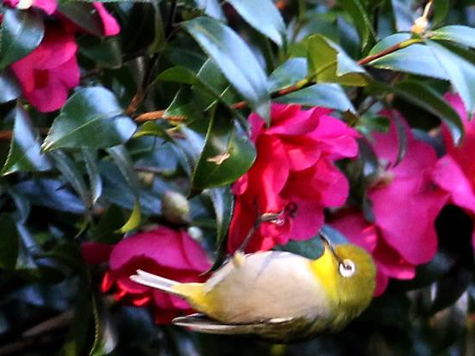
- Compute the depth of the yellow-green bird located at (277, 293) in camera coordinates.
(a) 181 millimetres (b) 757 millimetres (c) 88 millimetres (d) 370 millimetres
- b
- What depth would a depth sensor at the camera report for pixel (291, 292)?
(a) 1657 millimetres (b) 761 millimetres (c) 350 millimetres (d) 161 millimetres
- b
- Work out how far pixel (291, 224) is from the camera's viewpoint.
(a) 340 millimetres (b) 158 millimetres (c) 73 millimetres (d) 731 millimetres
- d
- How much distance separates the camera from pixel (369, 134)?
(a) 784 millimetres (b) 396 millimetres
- a
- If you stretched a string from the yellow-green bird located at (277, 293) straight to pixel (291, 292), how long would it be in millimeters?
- 7 millimetres.
